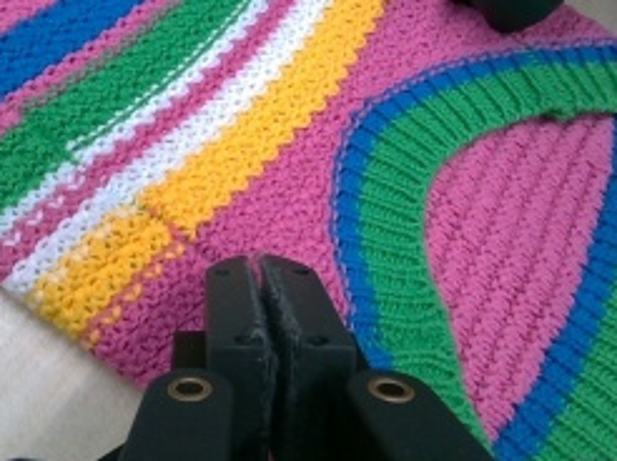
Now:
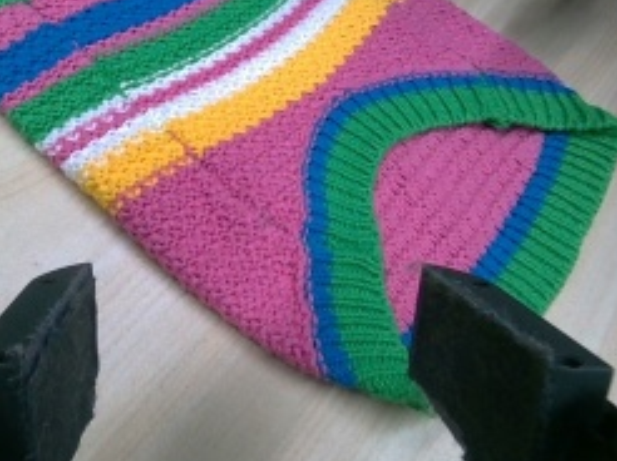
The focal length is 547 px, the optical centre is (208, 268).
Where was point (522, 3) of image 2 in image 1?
out of view
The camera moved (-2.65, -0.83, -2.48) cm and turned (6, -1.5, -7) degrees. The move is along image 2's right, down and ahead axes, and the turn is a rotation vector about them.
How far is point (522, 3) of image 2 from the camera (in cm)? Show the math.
Same point in image 1: out of view, so can't triangulate
Estimated depth ≈ 23.4 cm
